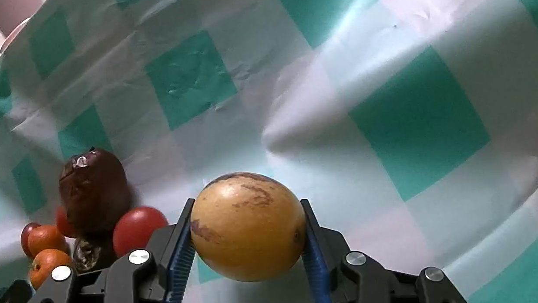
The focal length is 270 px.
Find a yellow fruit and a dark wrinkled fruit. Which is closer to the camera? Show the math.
Yellow fruit: at (247, 220), depth: about 8.7 cm
Dark wrinkled fruit: at (94, 190), depth: about 15.7 cm
Compare the depths: 8.7 < 15.7
Closer: yellow fruit
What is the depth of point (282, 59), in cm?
17.3
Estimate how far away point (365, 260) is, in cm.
7.1
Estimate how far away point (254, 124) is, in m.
0.174
